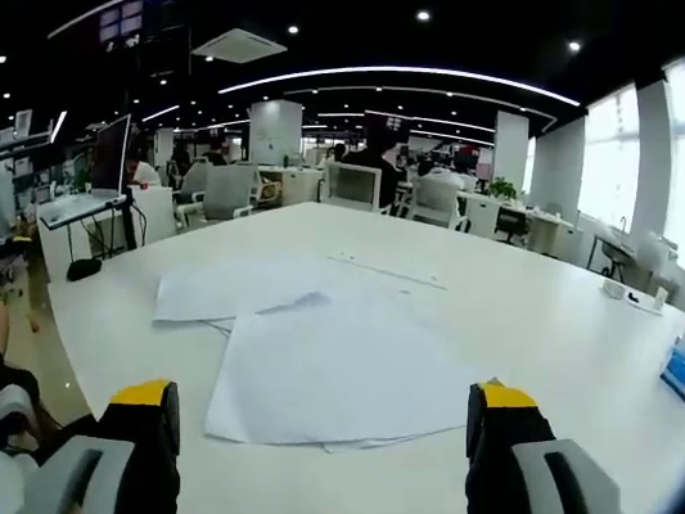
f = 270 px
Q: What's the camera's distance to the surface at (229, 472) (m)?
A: 0.161 metres
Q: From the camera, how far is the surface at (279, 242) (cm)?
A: 71.5 centimetres
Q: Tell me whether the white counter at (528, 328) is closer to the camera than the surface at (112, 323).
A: No
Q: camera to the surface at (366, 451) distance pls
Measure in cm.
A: 20.2 centimetres
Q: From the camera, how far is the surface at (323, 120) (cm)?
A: 523.7 centimetres
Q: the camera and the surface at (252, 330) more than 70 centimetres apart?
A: No
